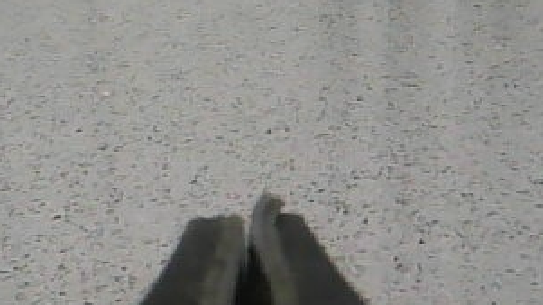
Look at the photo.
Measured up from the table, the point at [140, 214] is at 0.0 in.
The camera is 6.2 in above the table.
